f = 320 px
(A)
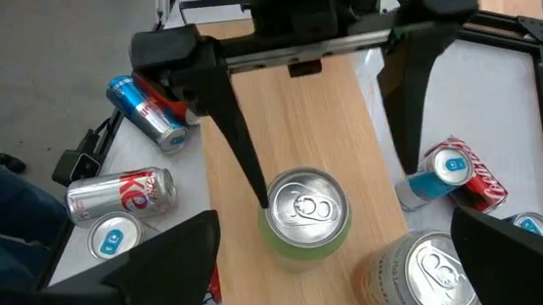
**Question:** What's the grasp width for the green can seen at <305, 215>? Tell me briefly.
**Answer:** Best guess: 6.2 cm.

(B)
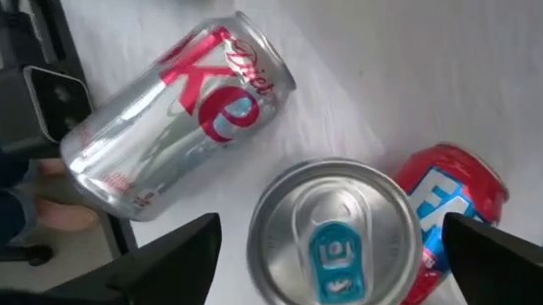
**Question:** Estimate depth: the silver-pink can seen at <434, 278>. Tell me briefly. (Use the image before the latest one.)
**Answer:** 19.6 cm or so.

